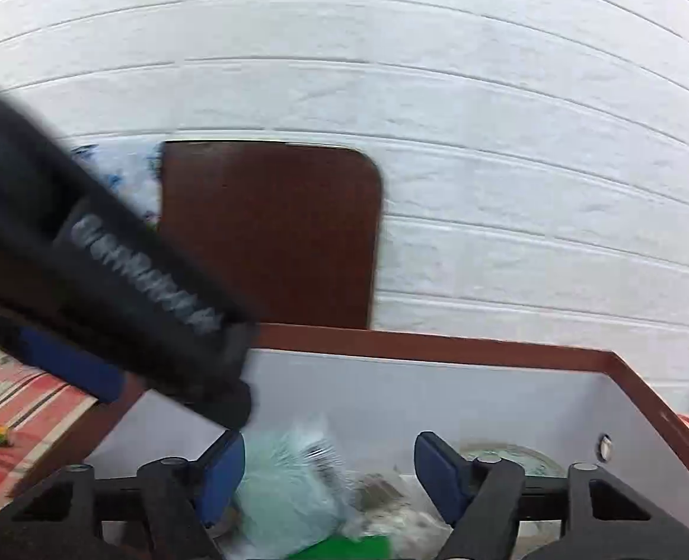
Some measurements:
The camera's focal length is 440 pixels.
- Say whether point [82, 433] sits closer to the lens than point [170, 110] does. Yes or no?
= Yes.
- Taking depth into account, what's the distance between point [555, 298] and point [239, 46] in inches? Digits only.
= 16.3
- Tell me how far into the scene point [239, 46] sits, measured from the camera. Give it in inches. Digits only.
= 15.3
